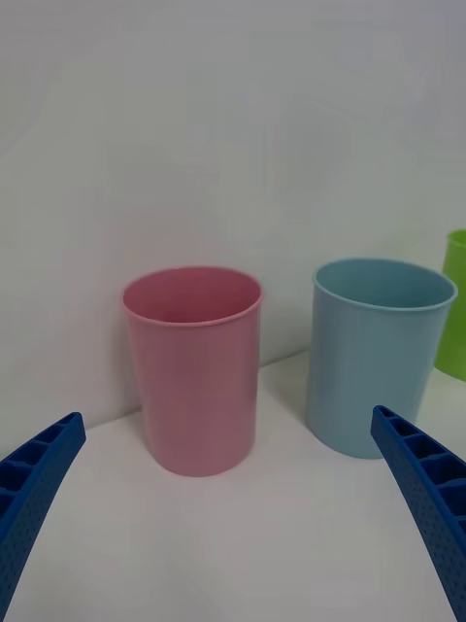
(1) In this image, is the light blue bin seen at [368, 333] narrower than 34 cm?
Solution: yes
(2) Measure longest side of the light blue bin seen at [368, 333]. A rough figure will do. Reply in plain English.
Solution: Best guess, 27 cm.
(3) For the pink bin seen at [196, 351], is its width over 8 cm?
Solution: yes
